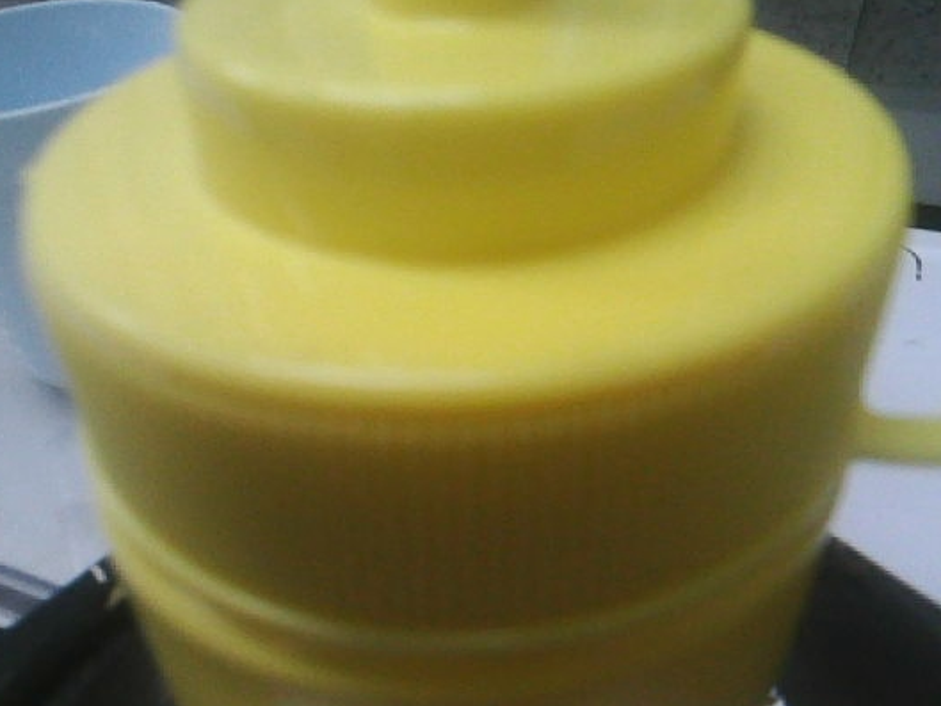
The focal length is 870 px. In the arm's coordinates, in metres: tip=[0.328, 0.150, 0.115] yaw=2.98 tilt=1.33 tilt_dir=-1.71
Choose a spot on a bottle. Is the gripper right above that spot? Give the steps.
Bottle: pixel (461, 287)
Spot straight below the gripper: (470, 598)
Error right in the image ≈ 0.006 m
Error up in the image ≈ -0.008 m (measured in the arm's xy plane; from this camera angle, the point appears above the landing spot)
Image right, in the arm's axes = (cos(yaw), sin(yaw)) = (cos(2.98), sin(2.98)) = (-0.987, 0.161)
Image up, in the arm's axes = (-sin(yaw), cos(yaw)) = (-0.161, -0.987)
Move = error right × image right + error up × image up = 0.006 × (-0.987, 0.161) + (-0.008) × (-0.161, -0.987) = (-0.005, 0.009) m
New position = tip + move = (0.328, 0.150) + (-0.005, 0.009) = (0.323, 0.159) m
Distance to move = √((-0.005)² + 0.009²) = 0.010 m
Lined up (within 0.02 m)? 0.010 < 0.02, so yes
